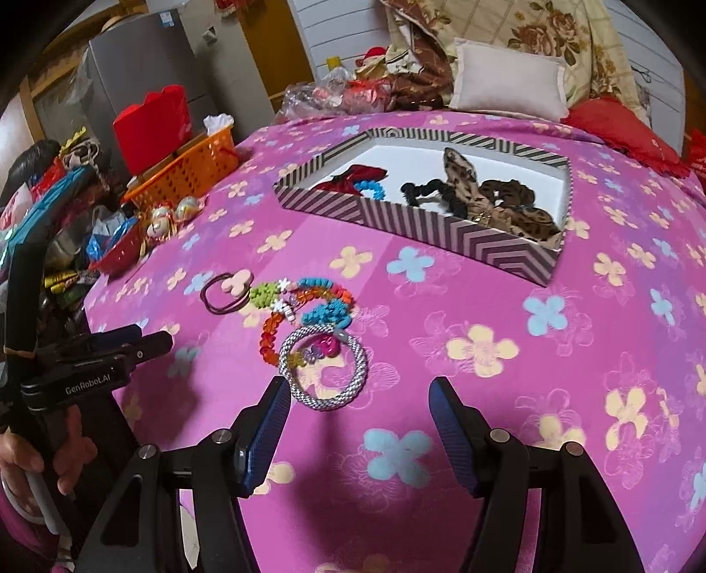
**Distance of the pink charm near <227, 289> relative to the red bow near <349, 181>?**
~0.187m

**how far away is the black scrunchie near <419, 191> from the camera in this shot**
~0.256m

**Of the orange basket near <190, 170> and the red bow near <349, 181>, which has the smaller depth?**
The red bow

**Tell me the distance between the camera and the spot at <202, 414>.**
~0.174m

